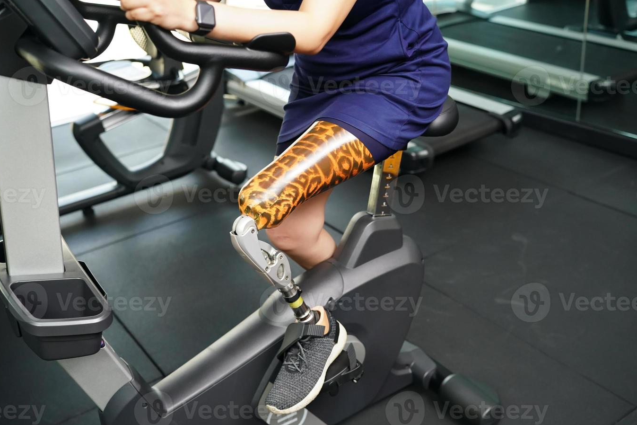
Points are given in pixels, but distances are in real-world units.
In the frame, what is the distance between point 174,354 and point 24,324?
0.87m

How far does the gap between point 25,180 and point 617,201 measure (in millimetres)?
2430

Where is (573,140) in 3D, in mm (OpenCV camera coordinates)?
(1328, -375, 3367)

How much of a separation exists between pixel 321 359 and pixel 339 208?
142 centimetres

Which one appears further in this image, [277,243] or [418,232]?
[418,232]

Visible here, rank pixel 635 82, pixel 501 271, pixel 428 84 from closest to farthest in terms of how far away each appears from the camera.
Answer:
1. pixel 428 84
2. pixel 501 271
3. pixel 635 82

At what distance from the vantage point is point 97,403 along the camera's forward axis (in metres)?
1.39

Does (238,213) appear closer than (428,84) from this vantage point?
No

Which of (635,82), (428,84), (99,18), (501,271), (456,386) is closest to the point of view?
(99,18)

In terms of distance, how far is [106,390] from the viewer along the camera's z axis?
138cm

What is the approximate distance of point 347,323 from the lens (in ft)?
5.27

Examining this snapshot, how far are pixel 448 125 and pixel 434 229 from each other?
114 cm

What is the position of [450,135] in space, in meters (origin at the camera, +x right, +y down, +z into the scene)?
(0.62, -0.36, 3.02)

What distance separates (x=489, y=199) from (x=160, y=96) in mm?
2070

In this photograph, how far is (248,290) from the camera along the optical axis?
2310 millimetres

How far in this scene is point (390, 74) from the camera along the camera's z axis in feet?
4.80

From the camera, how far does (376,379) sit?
69.1 inches

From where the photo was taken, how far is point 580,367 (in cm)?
194

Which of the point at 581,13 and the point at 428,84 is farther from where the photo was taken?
the point at 581,13

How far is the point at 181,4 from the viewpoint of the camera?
41.2 inches

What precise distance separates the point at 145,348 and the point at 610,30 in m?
2.71

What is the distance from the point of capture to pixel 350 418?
1789 mm

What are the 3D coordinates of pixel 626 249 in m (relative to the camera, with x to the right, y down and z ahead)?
(1.17, 0.14, 2.46)
